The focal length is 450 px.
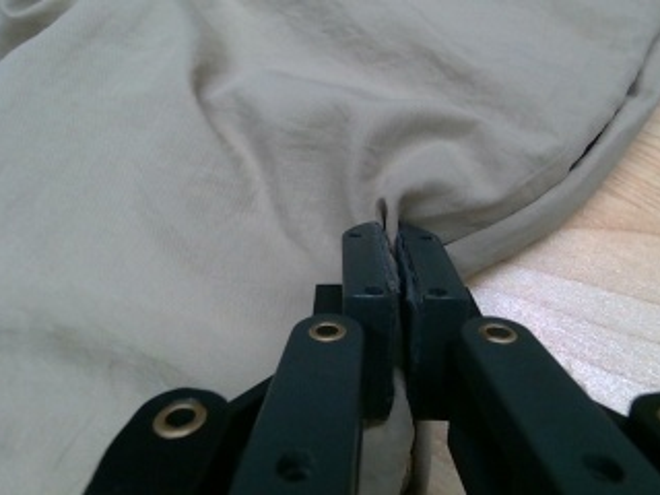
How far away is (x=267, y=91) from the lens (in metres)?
0.128

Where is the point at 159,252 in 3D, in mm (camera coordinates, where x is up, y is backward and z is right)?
(-1, -106, -40)

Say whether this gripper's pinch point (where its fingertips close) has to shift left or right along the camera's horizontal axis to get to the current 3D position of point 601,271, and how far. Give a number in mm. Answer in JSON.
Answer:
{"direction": "right", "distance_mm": 57}

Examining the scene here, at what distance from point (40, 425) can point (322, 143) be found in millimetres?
87

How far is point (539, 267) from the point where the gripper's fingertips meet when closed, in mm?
42

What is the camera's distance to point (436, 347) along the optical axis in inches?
2.95

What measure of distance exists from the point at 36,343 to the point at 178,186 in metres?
0.048

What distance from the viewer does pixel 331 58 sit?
135mm

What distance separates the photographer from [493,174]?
0.317ft

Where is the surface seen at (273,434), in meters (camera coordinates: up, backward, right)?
(-0.021, -0.052, -0.006)

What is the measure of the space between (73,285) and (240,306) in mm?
43

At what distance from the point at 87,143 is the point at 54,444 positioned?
8.4 centimetres

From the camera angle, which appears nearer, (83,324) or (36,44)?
(83,324)

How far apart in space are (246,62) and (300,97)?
0.030 meters

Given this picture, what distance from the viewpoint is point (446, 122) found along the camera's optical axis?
106 mm

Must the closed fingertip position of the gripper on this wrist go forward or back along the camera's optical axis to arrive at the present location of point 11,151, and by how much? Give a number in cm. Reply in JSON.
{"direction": "forward", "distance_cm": 2.9}

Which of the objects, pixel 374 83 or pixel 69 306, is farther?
pixel 374 83

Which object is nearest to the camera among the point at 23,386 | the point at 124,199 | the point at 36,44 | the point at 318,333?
the point at 318,333

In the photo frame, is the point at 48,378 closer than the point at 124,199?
Yes

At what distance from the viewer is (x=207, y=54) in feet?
0.475

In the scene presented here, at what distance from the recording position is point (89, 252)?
113 millimetres

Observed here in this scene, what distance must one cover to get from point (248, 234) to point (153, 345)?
3.1 cm

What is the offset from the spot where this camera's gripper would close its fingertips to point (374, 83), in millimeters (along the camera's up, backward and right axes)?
(52, -13, -1)

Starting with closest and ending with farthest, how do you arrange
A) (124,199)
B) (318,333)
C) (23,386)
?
(318,333) → (23,386) → (124,199)

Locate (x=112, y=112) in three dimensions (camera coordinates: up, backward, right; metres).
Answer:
(0.042, -0.140, -0.067)

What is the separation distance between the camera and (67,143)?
5.40 inches

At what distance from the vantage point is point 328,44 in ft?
0.454
